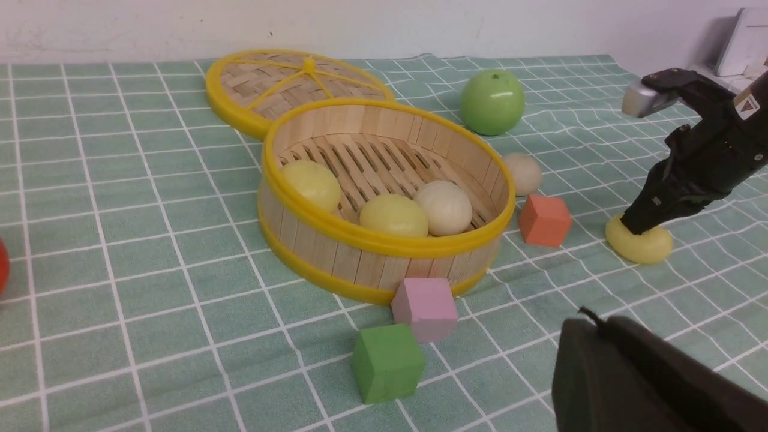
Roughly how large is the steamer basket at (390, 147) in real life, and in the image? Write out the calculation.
True size ~ 19.2 cm
Edge pixels: (262, 167), (500, 238)
Size in the image = sqrt((500 - 262)**2 + (238 - 167)**2) = 248 px
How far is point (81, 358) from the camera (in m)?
0.327
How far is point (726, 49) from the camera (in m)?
1.114
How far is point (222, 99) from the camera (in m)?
0.571
